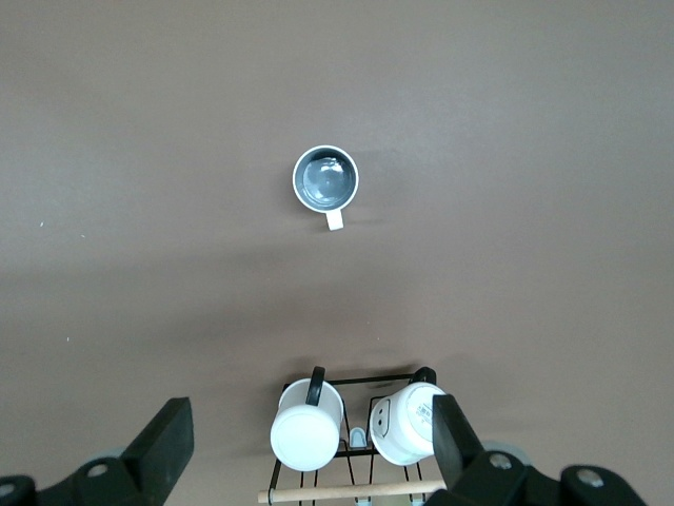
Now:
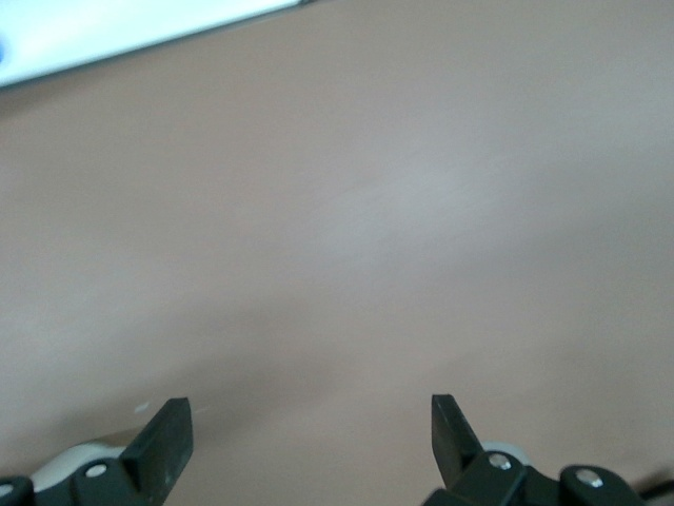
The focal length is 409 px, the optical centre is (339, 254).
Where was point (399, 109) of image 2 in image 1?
[270, 33]
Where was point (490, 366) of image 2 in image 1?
[300, 253]
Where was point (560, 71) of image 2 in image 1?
[415, 26]
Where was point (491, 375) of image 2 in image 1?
[299, 260]
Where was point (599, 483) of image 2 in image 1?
on the gripper
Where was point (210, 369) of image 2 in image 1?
[96, 203]
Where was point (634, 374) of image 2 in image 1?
[413, 288]
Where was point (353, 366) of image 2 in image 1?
[198, 226]
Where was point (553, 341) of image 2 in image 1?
[354, 247]
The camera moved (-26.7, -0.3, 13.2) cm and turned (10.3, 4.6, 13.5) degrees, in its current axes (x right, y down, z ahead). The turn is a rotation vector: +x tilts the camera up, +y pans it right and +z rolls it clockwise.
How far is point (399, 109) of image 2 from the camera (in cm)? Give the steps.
In image 1: (270, 33)
Lens distortion: small
Without the rotation = (270, 33) rotated by (-10.3, -4.6, -13.5) degrees = (203, 141)
Parallax in x = 203 - 399 = -196 px
Pixels from centre = 203 - 339 = -136 px
Depth = (focal length × move right - pixels from centre × move ahead) / parallax = (409 × (-26.7) - (-136) × 13.2) / (-196) = (-10920.3 - (-1795.2)) / (-196) = -9125.1 / (-196) = 46.6 cm
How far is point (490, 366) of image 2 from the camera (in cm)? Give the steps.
In image 1: (300, 253)
Lens distortion: small
Without the rotation = (300, 253) rotated by (-10.3, -4.6, -13.5) degrees = (275, 340)
Parallax in x = 275 - 490 = -215 px
Pixels from centre = 275 - 339 = -64 px
Depth = (focal length × move right - pixels from centre × move ahead) / parallax = (409 × (-26.7) - (-64) × 13.2) / (-215) = (-10920.3 - (-844.8)) / (-215) = -10075.5 / (-215) = 46.9 cm
